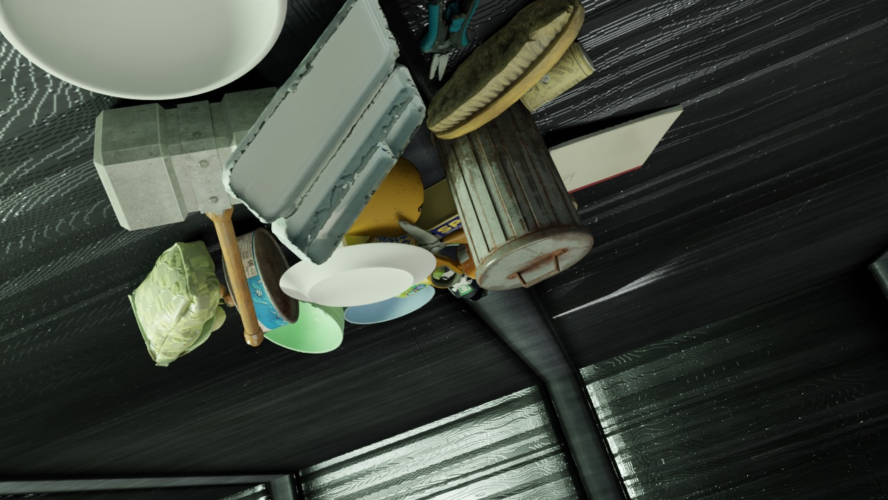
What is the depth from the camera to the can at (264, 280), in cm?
81.3
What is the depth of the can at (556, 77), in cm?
68.5
